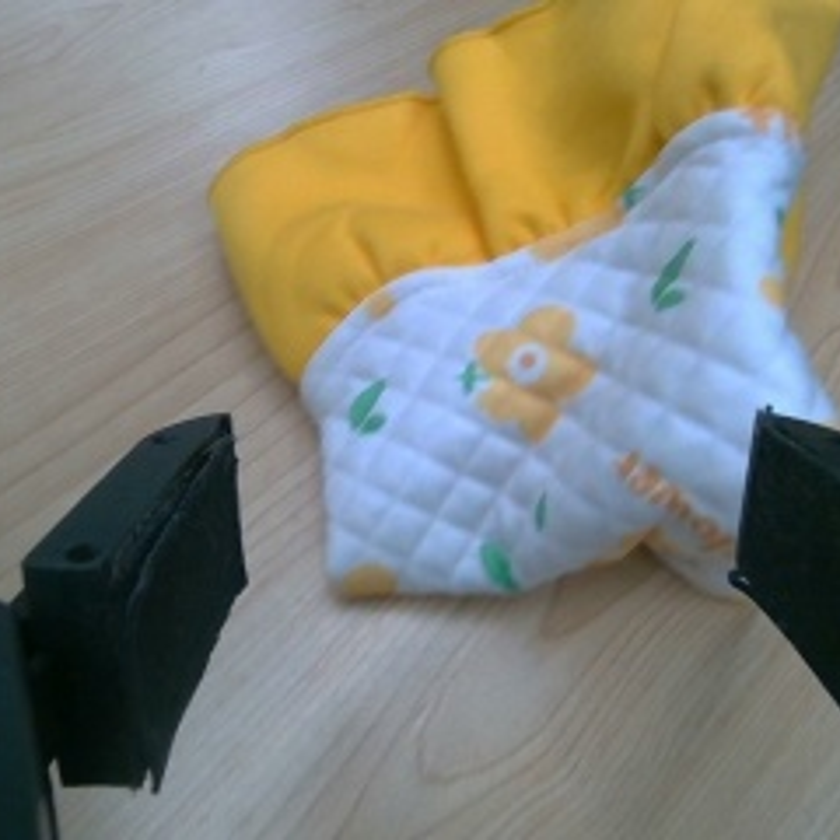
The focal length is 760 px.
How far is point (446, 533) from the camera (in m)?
0.174
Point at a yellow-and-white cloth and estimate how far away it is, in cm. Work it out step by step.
Pixel: (512, 278)
Endpoints: (243, 297), (782, 297)
Size in the image = 782 - 243 = 539 px
Physical size ≈ 13.1 cm
Distance from the camera = focal length × physical size / size in the image = 760 × 13.1 / 539 = 18.5 cm
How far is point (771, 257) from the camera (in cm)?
15.0
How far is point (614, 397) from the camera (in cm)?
15.9
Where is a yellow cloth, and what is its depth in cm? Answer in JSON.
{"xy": [414, 183], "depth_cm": 21.2}
